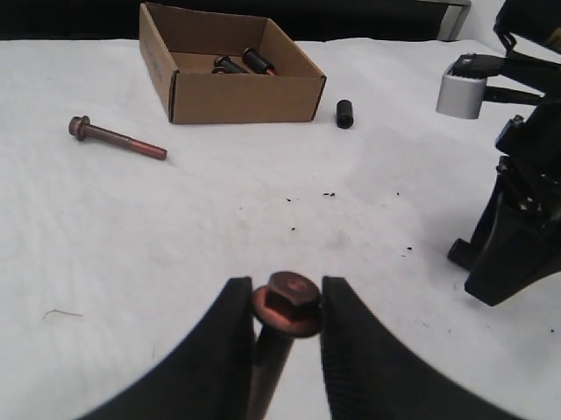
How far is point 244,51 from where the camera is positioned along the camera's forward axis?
1.677 feet

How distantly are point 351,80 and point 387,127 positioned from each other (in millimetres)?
113

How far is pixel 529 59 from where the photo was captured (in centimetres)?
24.9

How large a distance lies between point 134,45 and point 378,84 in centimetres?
30.4

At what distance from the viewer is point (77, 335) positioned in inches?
8.80

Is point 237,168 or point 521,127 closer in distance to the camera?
point 521,127

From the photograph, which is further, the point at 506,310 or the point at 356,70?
the point at 356,70

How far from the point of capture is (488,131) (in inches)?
20.85

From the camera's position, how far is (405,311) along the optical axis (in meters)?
0.28

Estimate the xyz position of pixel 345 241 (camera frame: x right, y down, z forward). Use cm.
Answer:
(4.8, 3.8, 32.2)

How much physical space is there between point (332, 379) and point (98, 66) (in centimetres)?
42.7

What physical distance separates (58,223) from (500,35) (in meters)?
0.29

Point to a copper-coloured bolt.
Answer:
(288, 308)

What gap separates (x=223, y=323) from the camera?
9.0 cm

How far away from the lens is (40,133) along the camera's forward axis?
1.116 feet

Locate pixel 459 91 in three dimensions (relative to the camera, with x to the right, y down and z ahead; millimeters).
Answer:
(105, -59, 256)

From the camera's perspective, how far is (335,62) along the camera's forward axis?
594 millimetres

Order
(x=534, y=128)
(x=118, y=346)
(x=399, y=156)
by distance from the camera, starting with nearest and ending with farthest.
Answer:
(x=118, y=346) < (x=534, y=128) < (x=399, y=156)
